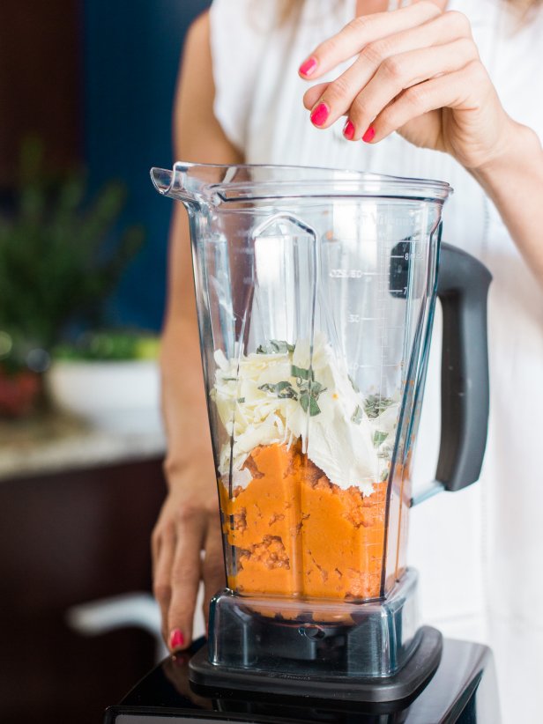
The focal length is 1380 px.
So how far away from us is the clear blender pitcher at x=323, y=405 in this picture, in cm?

79 centimeters.

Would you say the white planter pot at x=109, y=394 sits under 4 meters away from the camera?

Yes.

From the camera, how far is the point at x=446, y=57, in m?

0.77 meters.

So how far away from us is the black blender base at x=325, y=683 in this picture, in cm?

79 centimeters.

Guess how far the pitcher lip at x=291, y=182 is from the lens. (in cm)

78 centimeters.

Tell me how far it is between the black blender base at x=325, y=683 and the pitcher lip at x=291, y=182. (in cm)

29 centimeters.

